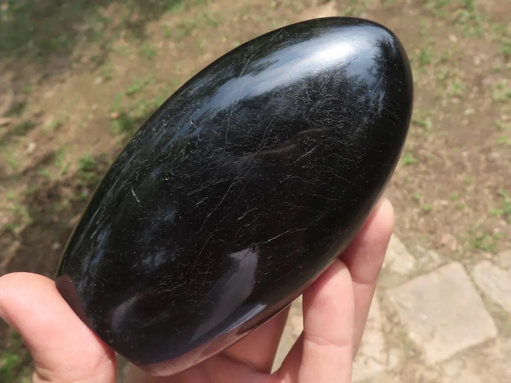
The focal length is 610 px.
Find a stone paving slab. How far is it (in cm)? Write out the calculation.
Location: (442, 312)
Edge pixels: (401, 285), (484, 341)
Span in the image = √((484 − 401)² + (341 − 285)²) = 100 px
True span ≈ 24.0 cm
Depth = focal length × true span ÷ span in the image = 610 × 24.0 ÷ 100 = 146.4 cm
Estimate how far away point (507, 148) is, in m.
1.651
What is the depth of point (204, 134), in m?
0.968
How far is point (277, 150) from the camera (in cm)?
96.1
